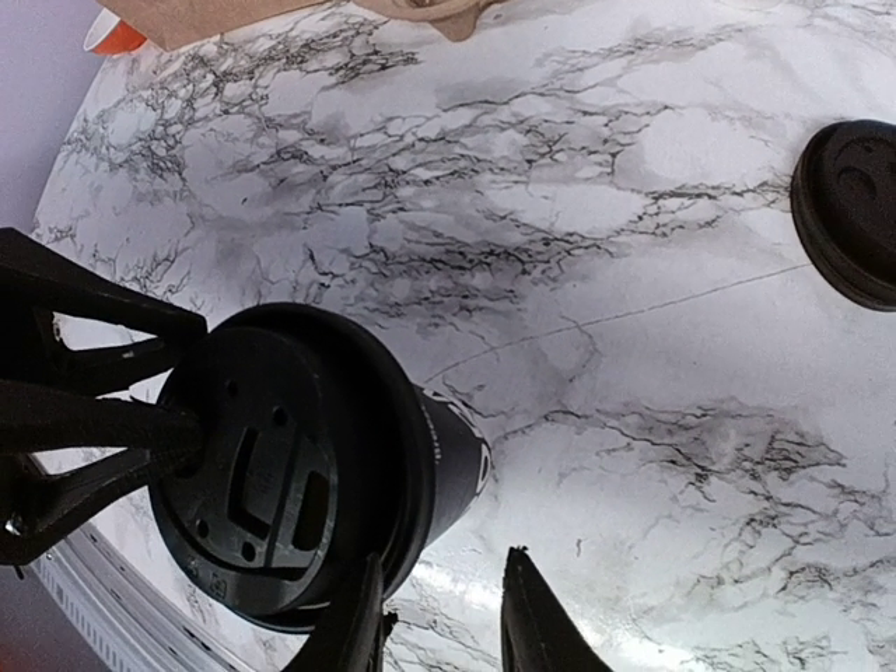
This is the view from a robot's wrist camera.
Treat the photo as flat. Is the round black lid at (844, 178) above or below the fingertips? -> above
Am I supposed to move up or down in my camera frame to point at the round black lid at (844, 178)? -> up
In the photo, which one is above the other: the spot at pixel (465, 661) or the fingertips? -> the fingertips
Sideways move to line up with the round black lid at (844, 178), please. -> right by 168 mm
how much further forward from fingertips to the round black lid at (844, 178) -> 94 mm
